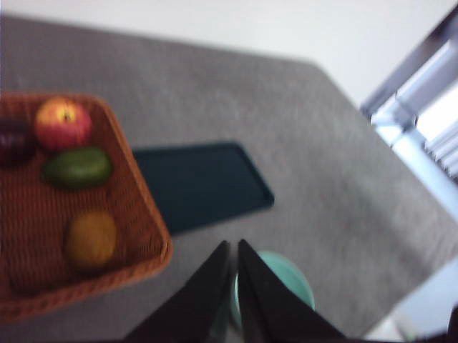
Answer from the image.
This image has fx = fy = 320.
**Question:** Cropping away the half of the image with the part of the wicker basket at <39, 284>, which half would be kept, right or left?
**Answer:** Right

**Question:** On a centred gripper, which side is a bumper pad against the wicker basket at <39, 284> least needed, right or left?
**Answer:** Right

**Question:** Pushing it toward the image centre, which direction does the green fruit at <79, 168> go: right or left?
**Answer:** Right

